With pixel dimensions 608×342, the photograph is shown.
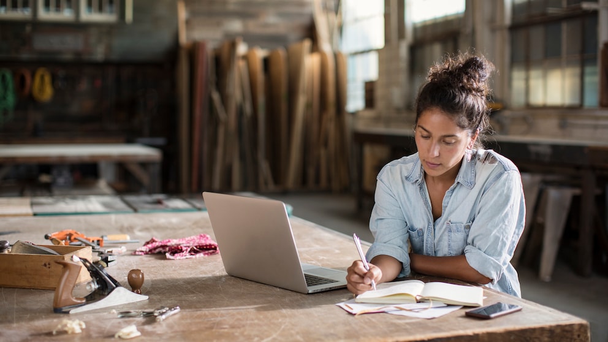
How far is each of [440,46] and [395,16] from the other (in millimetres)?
1190

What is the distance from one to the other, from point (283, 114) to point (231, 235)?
7.90 metres

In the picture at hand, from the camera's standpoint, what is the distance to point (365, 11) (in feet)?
32.7

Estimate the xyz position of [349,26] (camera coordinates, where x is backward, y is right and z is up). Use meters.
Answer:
(-10.57, 0.72, 2.31)

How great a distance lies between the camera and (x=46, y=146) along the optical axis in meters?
8.04

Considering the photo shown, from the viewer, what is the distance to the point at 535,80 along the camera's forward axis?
6.49 m

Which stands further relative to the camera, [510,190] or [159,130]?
[159,130]

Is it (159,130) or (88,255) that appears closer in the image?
(88,255)

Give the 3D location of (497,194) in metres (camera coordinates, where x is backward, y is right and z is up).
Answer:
(-2.07, 0.60, -0.07)

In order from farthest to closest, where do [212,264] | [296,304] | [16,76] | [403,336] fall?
[16,76]
[212,264]
[296,304]
[403,336]

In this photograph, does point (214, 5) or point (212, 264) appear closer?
point (212, 264)

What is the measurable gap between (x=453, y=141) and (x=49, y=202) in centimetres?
256

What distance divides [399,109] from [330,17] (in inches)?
102

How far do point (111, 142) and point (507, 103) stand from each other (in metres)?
5.90

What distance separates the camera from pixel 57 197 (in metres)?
4.03

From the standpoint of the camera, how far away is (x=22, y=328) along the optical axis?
158 centimetres

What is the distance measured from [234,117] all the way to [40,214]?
257 inches

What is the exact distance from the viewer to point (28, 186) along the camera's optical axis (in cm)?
661

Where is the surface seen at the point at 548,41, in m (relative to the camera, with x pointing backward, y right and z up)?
(-6.28, 2.33, 1.23)

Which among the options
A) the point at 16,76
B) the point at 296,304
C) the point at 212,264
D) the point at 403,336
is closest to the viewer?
the point at 403,336

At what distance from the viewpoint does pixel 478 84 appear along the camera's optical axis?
212cm

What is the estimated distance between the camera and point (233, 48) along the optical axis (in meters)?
9.57

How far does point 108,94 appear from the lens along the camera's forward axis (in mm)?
10148
